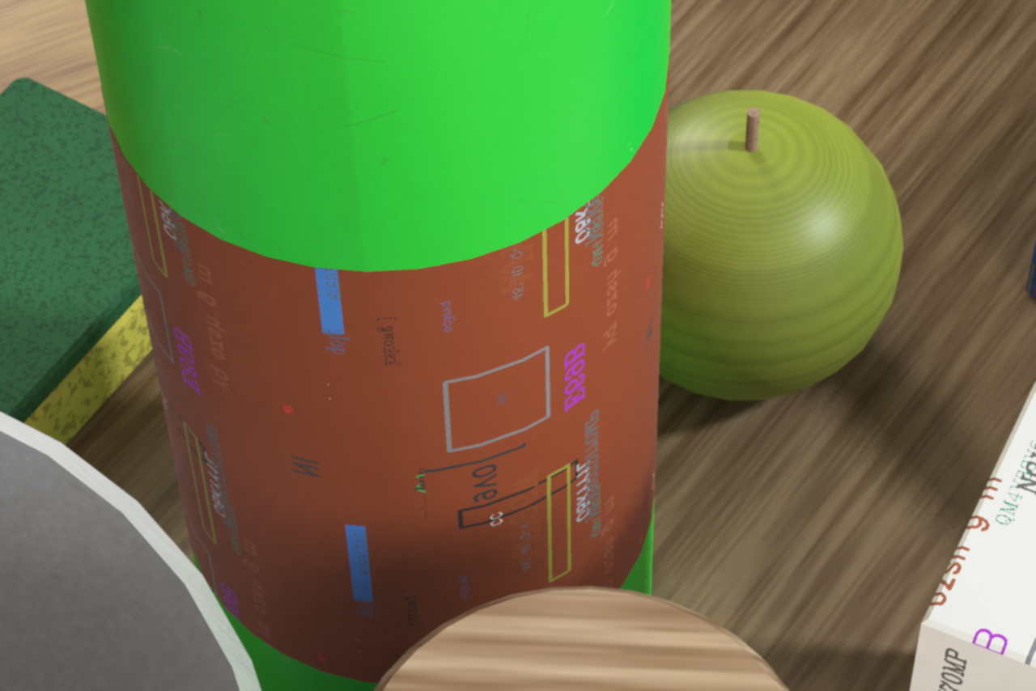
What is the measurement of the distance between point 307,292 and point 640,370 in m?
0.076

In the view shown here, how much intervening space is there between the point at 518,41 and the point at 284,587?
0.458ft

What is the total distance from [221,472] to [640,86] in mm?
106

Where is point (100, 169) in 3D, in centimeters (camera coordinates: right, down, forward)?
(-8.9, -3.7, 59.8)

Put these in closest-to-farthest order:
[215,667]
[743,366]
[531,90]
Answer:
1. [531,90]
2. [215,667]
3. [743,366]

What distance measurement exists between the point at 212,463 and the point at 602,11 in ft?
0.400

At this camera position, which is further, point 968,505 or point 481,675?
point 968,505

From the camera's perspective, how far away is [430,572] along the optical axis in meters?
0.473

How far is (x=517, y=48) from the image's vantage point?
38.2 centimetres

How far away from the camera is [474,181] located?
0.399 meters

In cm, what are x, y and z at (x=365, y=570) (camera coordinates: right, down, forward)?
(-2.6, 3.8, 47.3)

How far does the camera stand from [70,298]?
576 mm

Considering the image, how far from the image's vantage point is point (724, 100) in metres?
0.566

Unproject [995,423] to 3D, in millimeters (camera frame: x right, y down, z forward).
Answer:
(99, 16, 583)

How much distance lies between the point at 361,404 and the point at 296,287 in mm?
28

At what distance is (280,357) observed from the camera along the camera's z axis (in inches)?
16.96

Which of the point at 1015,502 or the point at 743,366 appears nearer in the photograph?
the point at 1015,502

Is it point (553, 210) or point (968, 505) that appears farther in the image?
point (968, 505)

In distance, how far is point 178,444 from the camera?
483mm

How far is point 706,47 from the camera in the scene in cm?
65.2

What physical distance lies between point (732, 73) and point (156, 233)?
24.5cm

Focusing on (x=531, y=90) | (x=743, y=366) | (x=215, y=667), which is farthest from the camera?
(x=743, y=366)

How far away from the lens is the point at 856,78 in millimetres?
645
